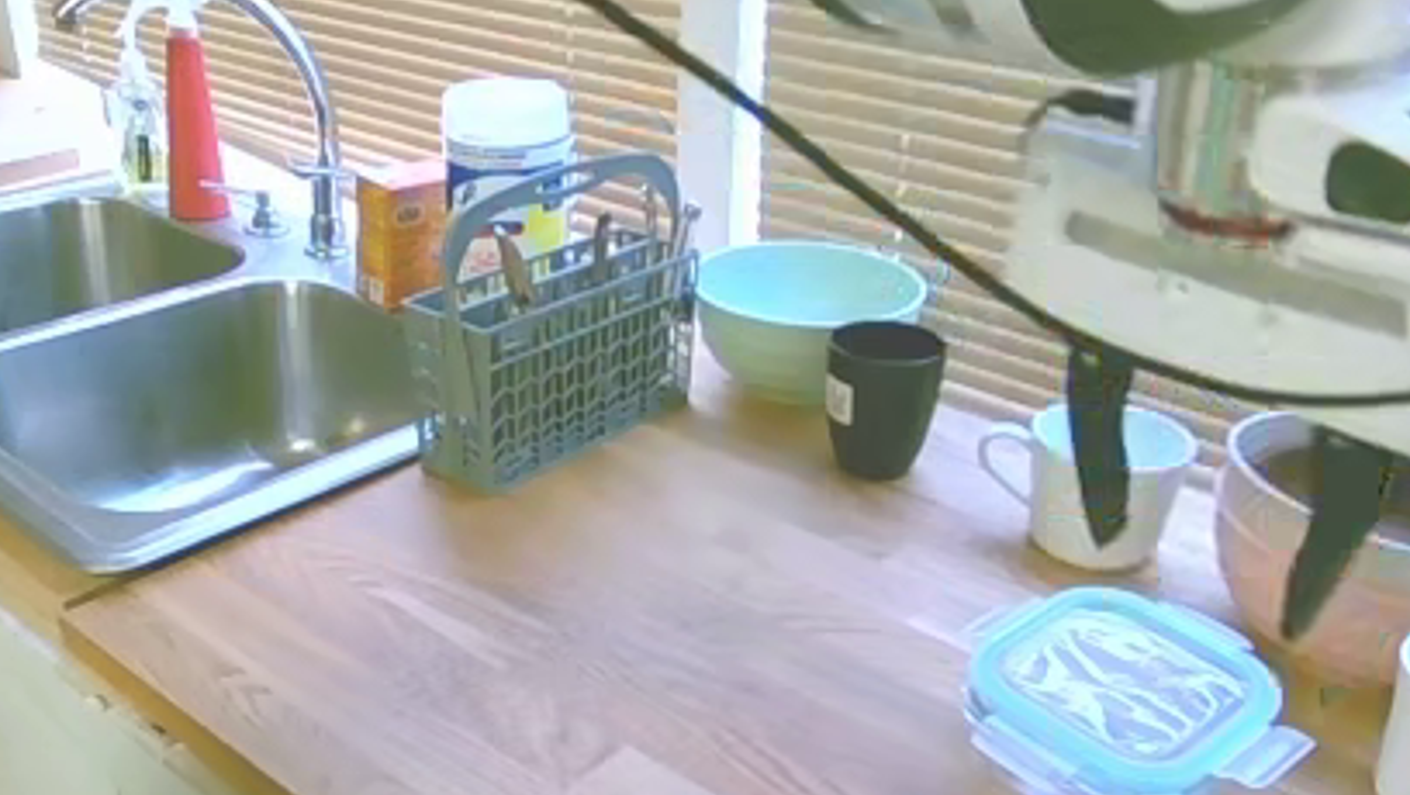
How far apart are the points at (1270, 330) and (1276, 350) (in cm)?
0.8
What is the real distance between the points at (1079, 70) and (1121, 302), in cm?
15.5
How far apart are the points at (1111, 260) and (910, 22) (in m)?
0.14
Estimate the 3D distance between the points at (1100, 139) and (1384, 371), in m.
0.14
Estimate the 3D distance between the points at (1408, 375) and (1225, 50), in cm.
12.2
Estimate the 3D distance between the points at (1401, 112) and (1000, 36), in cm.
13.1
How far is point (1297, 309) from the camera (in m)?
0.47
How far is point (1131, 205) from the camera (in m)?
0.51
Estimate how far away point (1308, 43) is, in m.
0.42
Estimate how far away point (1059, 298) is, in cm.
55.4
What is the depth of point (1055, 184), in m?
0.54
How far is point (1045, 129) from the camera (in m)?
0.55
